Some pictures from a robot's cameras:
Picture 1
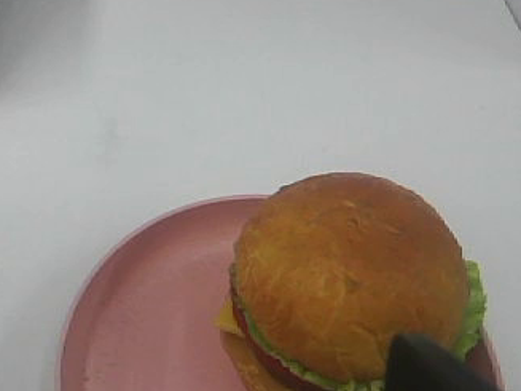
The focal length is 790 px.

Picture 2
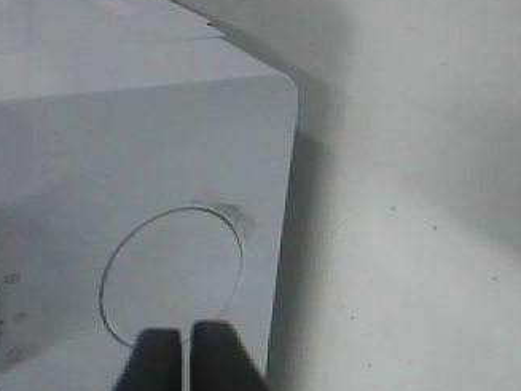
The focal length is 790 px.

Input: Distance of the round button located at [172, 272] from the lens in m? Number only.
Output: 0.168
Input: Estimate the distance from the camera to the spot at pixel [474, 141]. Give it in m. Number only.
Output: 0.152
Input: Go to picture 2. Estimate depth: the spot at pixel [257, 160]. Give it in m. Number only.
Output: 0.170
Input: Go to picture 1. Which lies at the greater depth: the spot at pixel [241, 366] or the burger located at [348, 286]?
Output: spot at pixel [241, 366]
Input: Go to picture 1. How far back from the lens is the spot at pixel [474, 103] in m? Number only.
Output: 0.548
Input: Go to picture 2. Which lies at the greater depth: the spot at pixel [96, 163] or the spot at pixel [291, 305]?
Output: spot at pixel [291, 305]
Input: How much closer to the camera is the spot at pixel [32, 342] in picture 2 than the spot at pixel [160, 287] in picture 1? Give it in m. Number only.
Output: 0.264
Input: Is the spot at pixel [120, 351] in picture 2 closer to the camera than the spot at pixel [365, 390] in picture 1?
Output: yep
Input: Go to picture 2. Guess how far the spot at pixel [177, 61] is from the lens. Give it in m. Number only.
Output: 0.172
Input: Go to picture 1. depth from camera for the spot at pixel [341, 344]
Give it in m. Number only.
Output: 0.327
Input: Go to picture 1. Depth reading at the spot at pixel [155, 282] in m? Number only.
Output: 0.422
